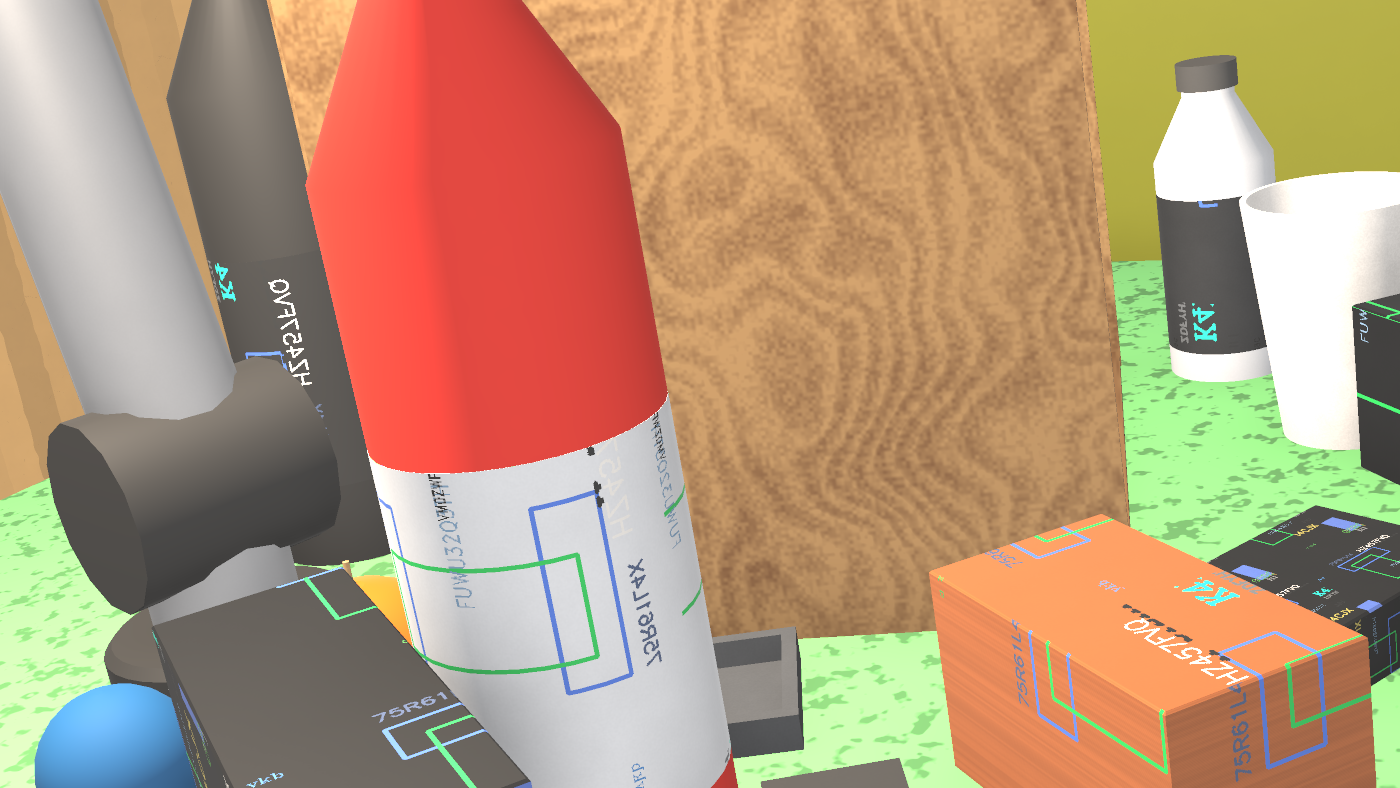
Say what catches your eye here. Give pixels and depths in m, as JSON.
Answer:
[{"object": "box", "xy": [1143, 671], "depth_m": 0.475}]

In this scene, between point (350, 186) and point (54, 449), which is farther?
point (54, 449)

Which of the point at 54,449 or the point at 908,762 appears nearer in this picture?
the point at 908,762

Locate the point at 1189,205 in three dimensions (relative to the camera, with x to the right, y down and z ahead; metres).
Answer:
(0.246, -0.095, 0.881)

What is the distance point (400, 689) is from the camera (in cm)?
48.3

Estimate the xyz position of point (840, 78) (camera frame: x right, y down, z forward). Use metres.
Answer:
(0.050, -0.112, 0.622)

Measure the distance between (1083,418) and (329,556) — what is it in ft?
1.296

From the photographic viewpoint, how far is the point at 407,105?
449mm

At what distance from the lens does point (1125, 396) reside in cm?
90.7

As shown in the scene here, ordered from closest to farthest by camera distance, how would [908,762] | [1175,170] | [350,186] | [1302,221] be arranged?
[350,186], [908,762], [1302,221], [1175,170]

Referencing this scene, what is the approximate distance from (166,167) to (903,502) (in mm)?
2792

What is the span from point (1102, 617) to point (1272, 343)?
1.090 feet

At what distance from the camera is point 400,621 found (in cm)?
64.4

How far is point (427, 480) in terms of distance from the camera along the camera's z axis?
47.3 cm

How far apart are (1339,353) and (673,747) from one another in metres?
0.411

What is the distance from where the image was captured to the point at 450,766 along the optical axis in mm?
435

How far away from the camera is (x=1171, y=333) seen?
0.920 metres

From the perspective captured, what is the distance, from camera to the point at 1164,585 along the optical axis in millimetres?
524
